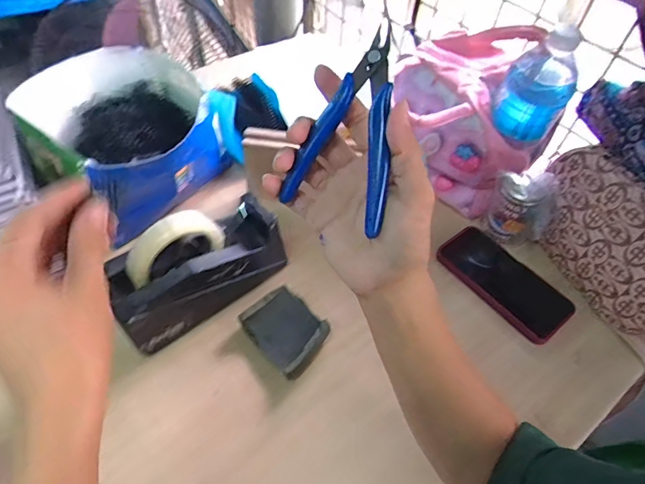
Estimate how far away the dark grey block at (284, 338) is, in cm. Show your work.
Edges: (250, 306), (311, 363)
Real size ≈ 9.3 cm
Size in pixels = √((311 − 250)² + (363 − 306)²) = 83 px
Focal length ≈ 430 px
Depth = focal length × real size ÷ size in pixels = 430 × 9.3 ÷ 83 = 48.2 cm
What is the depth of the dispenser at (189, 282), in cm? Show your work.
Edges: (114, 315), (279, 232)
Real size ≈ 20.4 cm
Size in pixels = √((279 − 114)² + (315 − 232)²) = 185 px
Depth = focal length × real size ÷ size in pixels = 430 × 20.4 ÷ 185 = 47.4 cm
